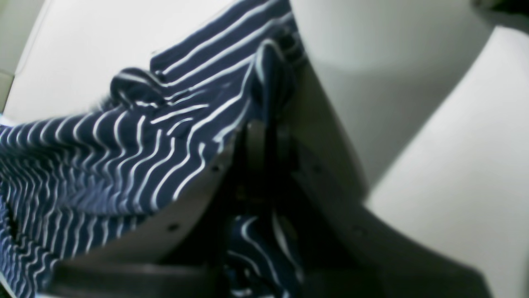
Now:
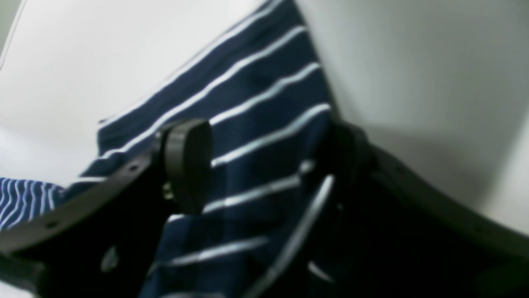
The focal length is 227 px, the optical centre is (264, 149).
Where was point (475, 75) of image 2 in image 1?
[368, 129]
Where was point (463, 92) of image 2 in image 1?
[362, 138]
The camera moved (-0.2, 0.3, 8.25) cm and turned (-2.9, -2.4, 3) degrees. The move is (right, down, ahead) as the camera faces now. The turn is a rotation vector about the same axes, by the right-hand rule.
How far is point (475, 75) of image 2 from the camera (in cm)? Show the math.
In image 1: (368, 129)
Lens distortion: small
Corrected for the turn = (368, 129) rotated by (2.9, 2.4, -3) degrees = (379, 111)
Shift in x = 379 − 475 = -96 px
Pixels from centre = 379 − 264 = 115 px
Depth = (focal length × move right − pixels from centre × move ahead) / shift = (227 × (-0.2) − 115 × 8.25) / (-96) = (-45.4 − 948.75) / (-96) = -994.15 / (-96) = 10.4 cm
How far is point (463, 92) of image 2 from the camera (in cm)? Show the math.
In image 1: (362, 138)
Lens distortion: small
Corrected for the turn = (362, 138) rotated by (2.9, 2.4, -3) degrees = (373, 121)
Shift in x = 373 − 463 = -90 px
Pixels from centre = 373 − 264 = 109 px
Depth = (focal length × move right − pixels from centre × move ahead) / shift = (227 × (-0.2) − 109 × 8.25) / (-90) = (-45.4 − 899.25) / (-90) = -944.65 / (-90) = 10.5 cm
